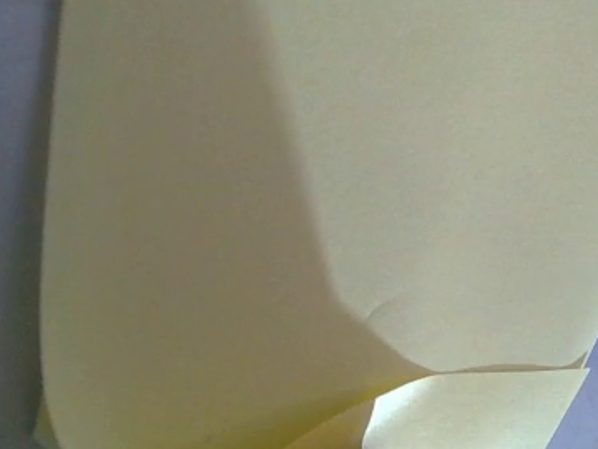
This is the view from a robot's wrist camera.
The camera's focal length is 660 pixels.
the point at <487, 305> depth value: 9.1 centimeters
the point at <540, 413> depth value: 11.3 centimeters
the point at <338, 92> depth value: 6.3 centimeters
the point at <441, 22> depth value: 6.7 centimeters
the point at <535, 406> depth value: 11.1 centimeters
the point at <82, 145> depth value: 5.1 centimeters
